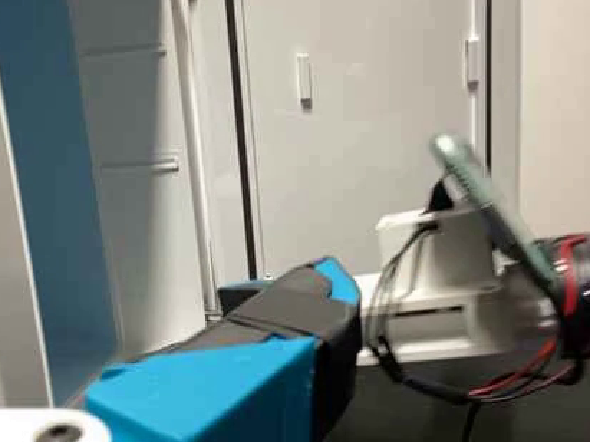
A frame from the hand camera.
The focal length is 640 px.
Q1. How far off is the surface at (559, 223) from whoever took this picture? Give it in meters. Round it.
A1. It's roughly 0.67 meters from the lens.

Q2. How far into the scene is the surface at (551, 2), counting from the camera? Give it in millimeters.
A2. It's roughly 606 millimeters from the lens.

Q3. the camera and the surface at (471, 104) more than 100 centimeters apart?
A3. no

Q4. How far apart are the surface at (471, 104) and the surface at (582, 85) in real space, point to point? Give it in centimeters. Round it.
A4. It comes to 15 centimeters.

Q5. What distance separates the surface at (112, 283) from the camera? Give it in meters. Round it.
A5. Looks like 0.51 meters.

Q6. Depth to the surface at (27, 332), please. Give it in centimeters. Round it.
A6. Estimated at 26 centimeters.

